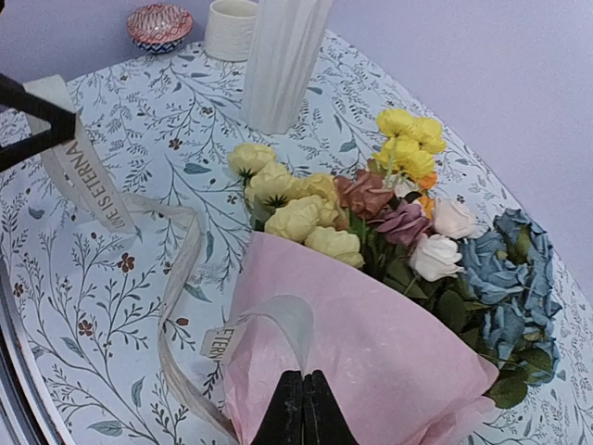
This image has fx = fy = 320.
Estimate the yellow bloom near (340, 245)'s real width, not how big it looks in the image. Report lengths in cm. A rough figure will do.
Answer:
2 cm
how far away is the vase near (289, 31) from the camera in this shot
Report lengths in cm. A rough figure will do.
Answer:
The depth is 28 cm.
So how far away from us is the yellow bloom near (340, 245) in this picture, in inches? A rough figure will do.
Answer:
Looks like 9 in.
